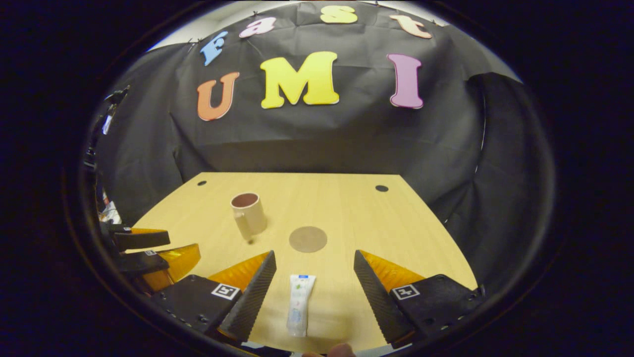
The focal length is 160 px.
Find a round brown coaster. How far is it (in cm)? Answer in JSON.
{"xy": [308, 238], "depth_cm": 35.3}
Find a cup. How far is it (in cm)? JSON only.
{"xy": [248, 212], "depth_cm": 32.6}
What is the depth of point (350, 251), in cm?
31.5
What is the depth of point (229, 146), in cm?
71.7
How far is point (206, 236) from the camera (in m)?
0.33
